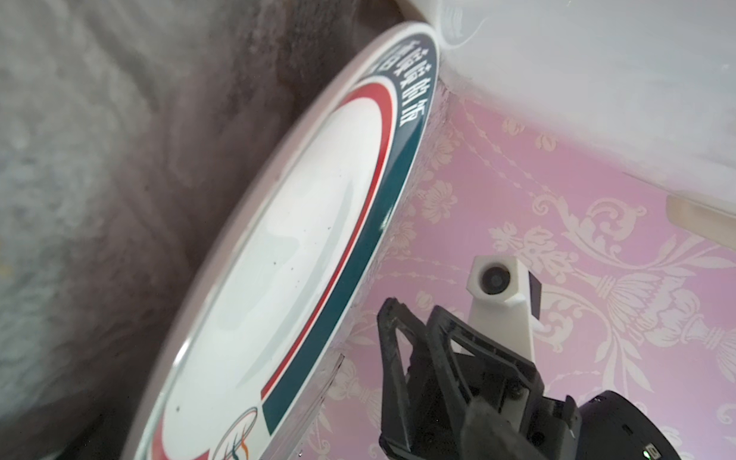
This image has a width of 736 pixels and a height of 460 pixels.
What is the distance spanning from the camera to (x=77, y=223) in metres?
0.055

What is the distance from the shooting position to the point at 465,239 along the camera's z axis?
1.776 ft

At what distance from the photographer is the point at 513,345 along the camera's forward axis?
279 mm

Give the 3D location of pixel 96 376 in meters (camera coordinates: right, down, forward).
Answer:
(-0.057, 0.029, 0.077)

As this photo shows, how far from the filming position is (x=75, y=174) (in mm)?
51

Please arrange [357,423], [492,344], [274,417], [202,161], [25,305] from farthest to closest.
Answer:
[357,423] → [492,344] → [274,417] → [202,161] → [25,305]

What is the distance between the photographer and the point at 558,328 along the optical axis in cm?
53.3

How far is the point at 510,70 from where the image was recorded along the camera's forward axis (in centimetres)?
11.7

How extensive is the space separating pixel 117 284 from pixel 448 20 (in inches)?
3.90

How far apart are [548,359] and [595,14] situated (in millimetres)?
520

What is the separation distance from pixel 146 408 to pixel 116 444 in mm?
35

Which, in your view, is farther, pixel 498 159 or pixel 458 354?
pixel 498 159

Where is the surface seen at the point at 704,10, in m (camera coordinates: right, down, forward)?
(0.053, -0.033, 0.072)

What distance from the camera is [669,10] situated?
0.243 feet

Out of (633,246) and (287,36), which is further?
(633,246)

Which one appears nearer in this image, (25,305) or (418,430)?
(25,305)

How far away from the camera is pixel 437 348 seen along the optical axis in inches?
8.27

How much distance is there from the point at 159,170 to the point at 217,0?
0.029 meters

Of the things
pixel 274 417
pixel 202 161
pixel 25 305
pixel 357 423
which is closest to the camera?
pixel 25 305

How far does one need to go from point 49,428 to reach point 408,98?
0.399 ft

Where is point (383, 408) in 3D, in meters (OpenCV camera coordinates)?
(0.006, 0.093, 0.240)

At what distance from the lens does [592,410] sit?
309 millimetres
